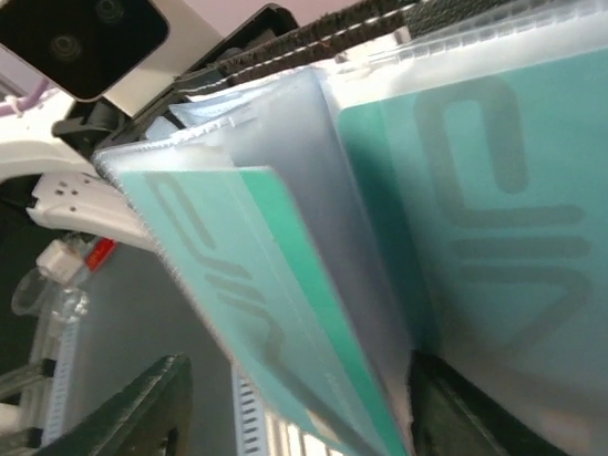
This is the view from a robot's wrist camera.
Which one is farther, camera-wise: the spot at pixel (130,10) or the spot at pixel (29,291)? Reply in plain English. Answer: Looking at the spot at pixel (130,10) and the spot at pixel (29,291), the one further back is the spot at pixel (29,291).
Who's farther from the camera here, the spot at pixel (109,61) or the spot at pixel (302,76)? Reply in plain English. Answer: Of the pair the spot at pixel (109,61) and the spot at pixel (302,76), the one farther out is the spot at pixel (109,61).
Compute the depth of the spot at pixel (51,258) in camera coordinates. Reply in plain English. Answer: The scene depth at the spot at pixel (51,258) is 0.829 meters.
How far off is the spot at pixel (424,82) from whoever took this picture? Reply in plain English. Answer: From the look of it, the spot at pixel (424,82) is 0.062 meters from the camera.
